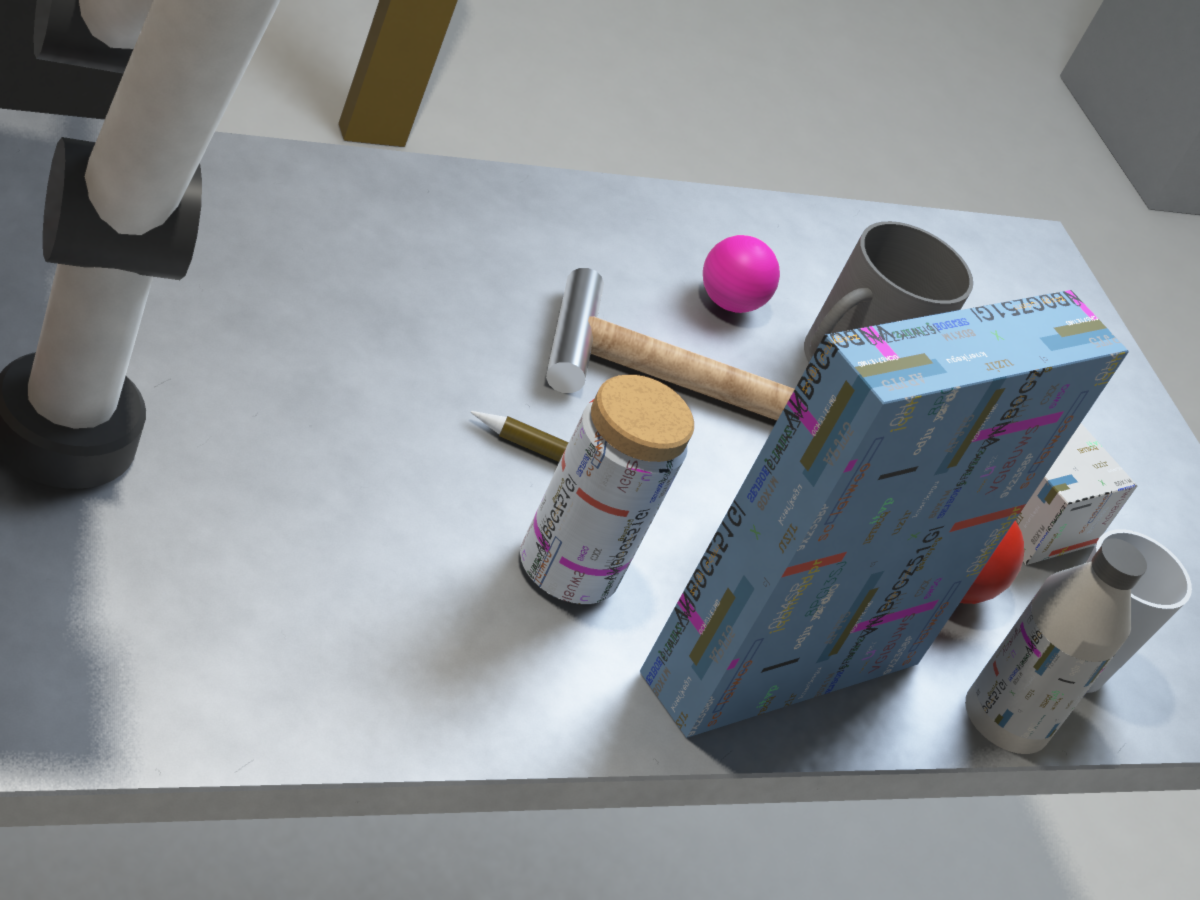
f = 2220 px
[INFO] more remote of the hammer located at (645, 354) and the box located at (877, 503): hammer
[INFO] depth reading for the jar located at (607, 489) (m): 1.29
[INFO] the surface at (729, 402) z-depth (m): 1.55
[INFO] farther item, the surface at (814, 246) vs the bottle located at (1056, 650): surface at (814, 246)
